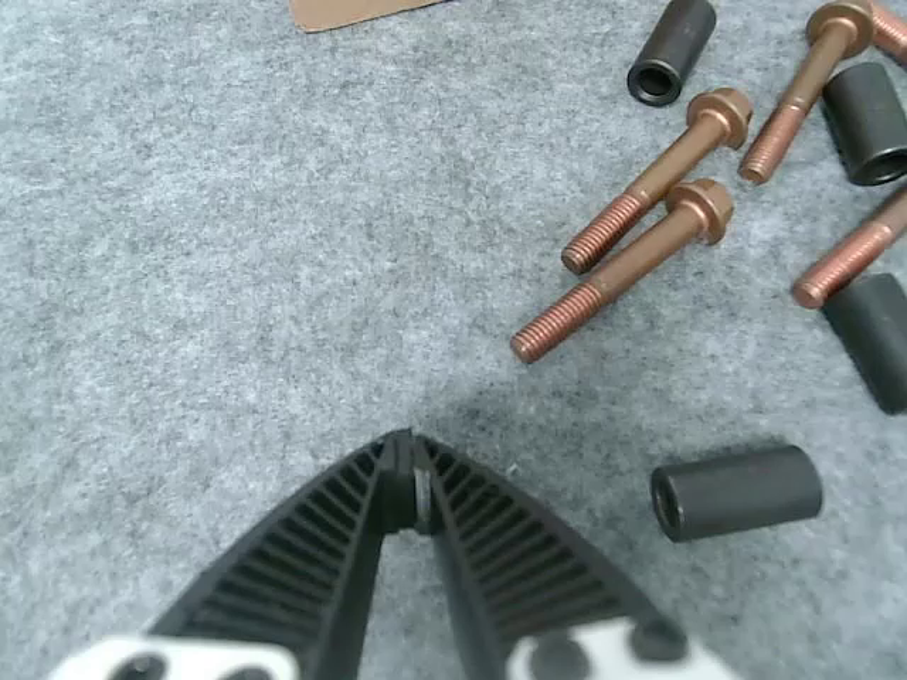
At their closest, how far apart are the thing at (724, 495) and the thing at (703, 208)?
about 4.1 cm

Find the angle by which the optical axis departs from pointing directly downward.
about 24 deg

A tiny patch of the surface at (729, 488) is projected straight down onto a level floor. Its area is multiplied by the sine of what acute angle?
about 88 deg

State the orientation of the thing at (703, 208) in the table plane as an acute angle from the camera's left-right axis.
about 33 deg

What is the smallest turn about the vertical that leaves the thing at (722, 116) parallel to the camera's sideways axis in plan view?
about 40 deg

